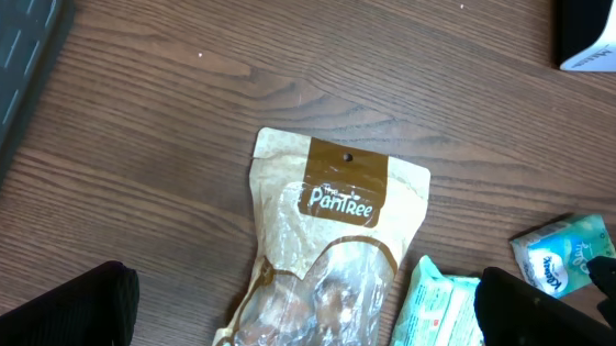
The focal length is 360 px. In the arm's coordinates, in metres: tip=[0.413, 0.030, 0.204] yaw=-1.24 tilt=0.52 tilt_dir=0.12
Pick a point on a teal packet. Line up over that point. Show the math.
Teal packet: pixel (555, 250)
Going straight down, the gripper lands at: (274, 212)
Gap right in the picture ≈ 0.237 m
Gap up in the picture ≈ -0.035 m
Picture right, in the arm's axes = (cos(yaw), sin(yaw)) = (cos(-1.24), sin(-1.24)) = (0.325, -0.946)
Picture up, in the arm's axes = (-sin(yaw), cos(yaw)) = (0.946, 0.325)
Move = gap right * picture right + gap up * picture up = 0.237 * (0.325, -0.946) + (-0.035) * (0.946, 0.325) = (0.044, -0.236) m
Target = tip + move = (0.413, 0.030) + (0.044, -0.236) = (0.457, -0.206) m
Distance to move = sqrt(0.044^2 + (-0.236)^2) = 0.240 m
Lined up already (within 0.02 m)? 0.240 >= 0.02, so no
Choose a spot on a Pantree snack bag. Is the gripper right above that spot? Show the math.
Pantree snack bag: pixel (342, 196)
Going straight down, the gripper lands at: (274, 212)
Gap right in the picture ≈ 0.054 m
Gap up in the picture ≈ 0.012 m
Picture right, in the arm's axes = (cos(yaw), sin(yaw)) = (cos(-1.24), sin(-1.24)) = (0.325, -0.946)
Picture up, in the arm's axes = (-sin(yaw), cos(yaw)) = (0.946, 0.325)
Move = gap right * picture right + gap up * picture up = 0.054 * (0.325, -0.946) + 0.012 * (0.946, 0.325) = (0.029, -0.047) m
Target = tip + move = (0.413, 0.030) + (0.029, -0.047) = (0.442, -0.017) m
Distance to move = sqrt(0.029^2 + (-0.047)^2) = 0.055 m
Lined up (within 0.02 m)? 0.055 >= 0.02, so no
